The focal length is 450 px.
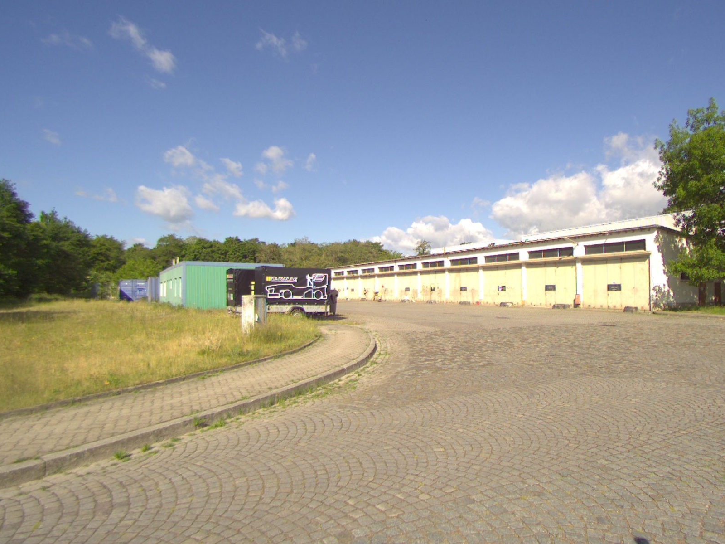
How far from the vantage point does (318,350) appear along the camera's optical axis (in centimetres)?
1014

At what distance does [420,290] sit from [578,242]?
78.0 feet

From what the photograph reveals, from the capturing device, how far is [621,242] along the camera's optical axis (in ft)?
103

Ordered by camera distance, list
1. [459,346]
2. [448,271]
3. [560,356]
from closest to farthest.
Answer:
1. [560,356]
2. [459,346]
3. [448,271]

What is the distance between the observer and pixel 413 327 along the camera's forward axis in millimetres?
16209

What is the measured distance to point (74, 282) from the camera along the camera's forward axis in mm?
83060

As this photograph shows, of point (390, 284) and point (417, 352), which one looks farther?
point (390, 284)

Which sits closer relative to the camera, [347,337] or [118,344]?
[118,344]

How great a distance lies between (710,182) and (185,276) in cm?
3092

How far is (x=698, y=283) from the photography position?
31.4 metres

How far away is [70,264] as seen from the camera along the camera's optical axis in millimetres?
78865

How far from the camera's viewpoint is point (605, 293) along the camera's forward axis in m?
32.5

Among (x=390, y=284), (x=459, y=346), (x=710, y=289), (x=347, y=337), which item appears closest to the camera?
(x=459, y=346)

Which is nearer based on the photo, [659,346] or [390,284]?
[659,346]

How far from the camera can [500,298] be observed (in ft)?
129

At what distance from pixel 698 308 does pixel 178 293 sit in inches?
1254

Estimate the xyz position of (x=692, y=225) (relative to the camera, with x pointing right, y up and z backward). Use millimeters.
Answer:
(19971, 2686, -25713)

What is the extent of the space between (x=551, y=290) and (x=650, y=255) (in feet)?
29.6

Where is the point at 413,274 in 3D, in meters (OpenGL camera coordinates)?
(6.65, -0.32, -57.42)

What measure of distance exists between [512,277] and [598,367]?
34.7 meters

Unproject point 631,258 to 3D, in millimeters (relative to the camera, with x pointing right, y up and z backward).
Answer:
(19217, 953, -30651)

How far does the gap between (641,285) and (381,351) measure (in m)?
26.7

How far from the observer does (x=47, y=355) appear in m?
7.78
